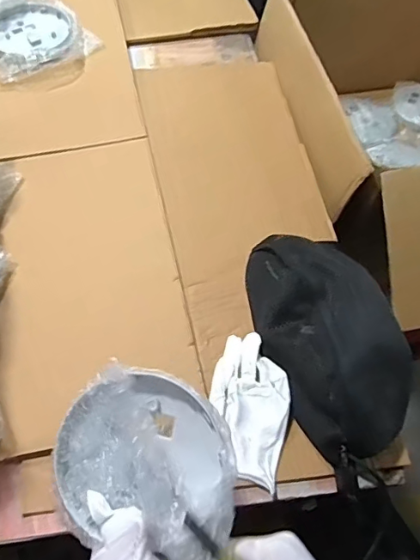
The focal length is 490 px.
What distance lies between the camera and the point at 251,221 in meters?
0.701

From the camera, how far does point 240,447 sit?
49.7cm

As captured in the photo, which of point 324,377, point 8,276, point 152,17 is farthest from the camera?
point 152,17

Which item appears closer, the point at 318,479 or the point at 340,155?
the point at 318,479

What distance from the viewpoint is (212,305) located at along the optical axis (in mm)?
604

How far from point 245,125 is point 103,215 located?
0.942 ft

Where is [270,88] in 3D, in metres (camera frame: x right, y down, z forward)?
(0.097, -0.311, 0.833)

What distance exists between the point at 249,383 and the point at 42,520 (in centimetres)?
25.3

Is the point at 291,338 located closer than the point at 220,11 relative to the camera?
Yes

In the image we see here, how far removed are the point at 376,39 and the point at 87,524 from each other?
1081mm

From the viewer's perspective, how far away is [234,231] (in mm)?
693

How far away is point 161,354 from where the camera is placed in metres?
0.548

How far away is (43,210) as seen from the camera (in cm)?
64.7

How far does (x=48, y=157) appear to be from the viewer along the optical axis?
2.311 ft

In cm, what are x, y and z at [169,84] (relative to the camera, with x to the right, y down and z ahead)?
(-7.0, -32.5, 84.3)

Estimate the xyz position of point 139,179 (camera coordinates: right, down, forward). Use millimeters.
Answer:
(-100, -139, 692)

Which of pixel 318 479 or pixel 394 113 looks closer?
pixel 318 479

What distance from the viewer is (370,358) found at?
0.495 meters

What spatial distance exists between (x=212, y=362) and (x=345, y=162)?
0.341 metres

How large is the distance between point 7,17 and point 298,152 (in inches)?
20.95

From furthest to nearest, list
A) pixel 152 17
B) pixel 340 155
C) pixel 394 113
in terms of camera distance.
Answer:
pixel 394 113, pixel 152 17, pixel 340 155

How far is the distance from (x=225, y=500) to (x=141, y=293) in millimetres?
294

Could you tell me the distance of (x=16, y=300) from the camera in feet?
1.871
